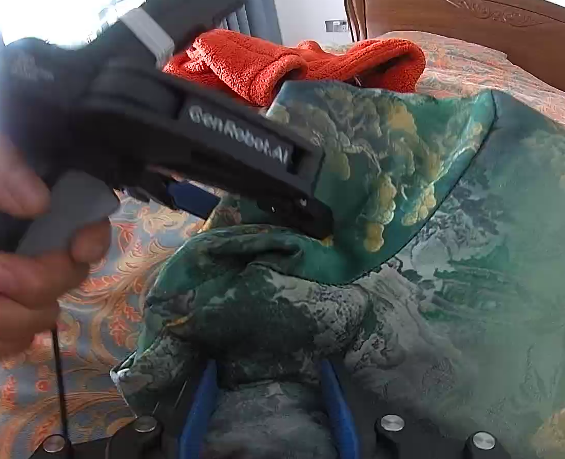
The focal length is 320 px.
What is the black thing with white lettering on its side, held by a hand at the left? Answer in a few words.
a hand-held robotic gripper
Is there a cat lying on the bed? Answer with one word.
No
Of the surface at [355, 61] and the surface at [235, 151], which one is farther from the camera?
the surface at [355, 61]
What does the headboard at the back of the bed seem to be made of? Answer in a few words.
brown carved wood
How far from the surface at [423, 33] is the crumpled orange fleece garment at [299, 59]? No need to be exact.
152 centimeters
